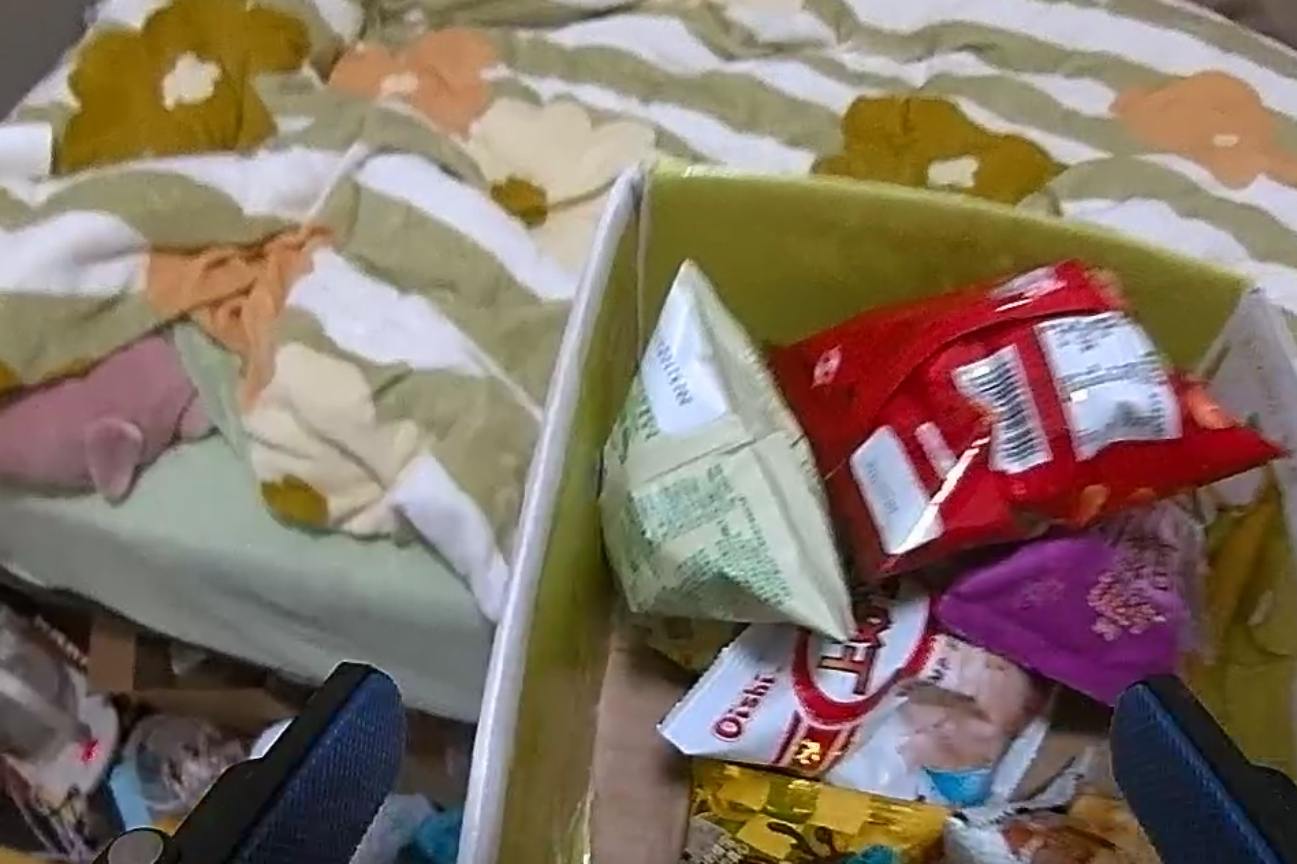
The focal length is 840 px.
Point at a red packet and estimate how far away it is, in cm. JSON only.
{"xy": [1020, 419], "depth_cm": 23.6}
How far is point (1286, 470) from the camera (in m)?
0.270
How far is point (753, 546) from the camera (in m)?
0.223
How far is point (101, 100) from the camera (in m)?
0.558
